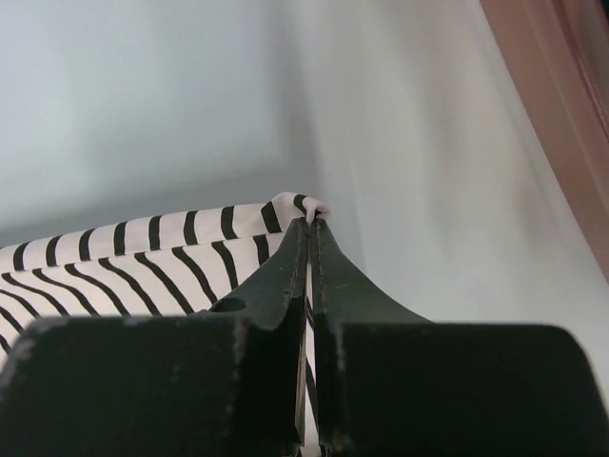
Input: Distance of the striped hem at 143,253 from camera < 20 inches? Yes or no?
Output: Yes
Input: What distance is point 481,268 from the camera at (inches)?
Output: 8.3 inches
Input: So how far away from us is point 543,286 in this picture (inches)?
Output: 8.2 inches
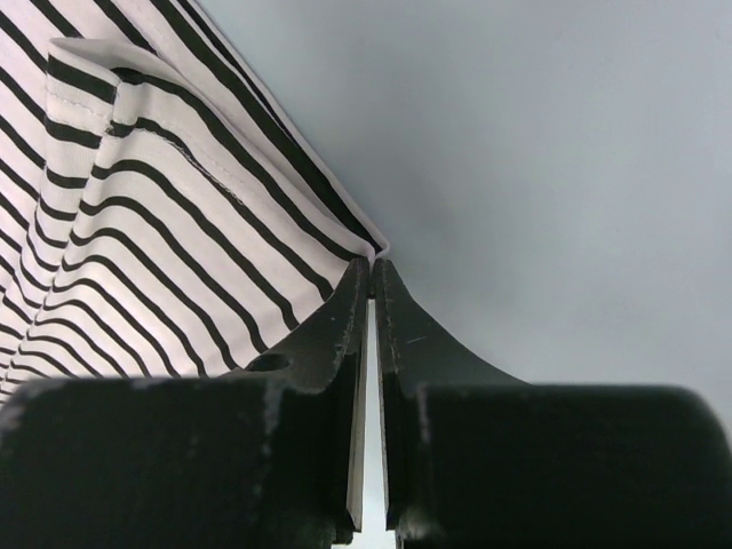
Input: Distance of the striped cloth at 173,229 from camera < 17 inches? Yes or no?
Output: Yes
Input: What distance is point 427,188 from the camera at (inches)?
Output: 6.2 inches
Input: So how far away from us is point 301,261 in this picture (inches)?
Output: 6.8 inches
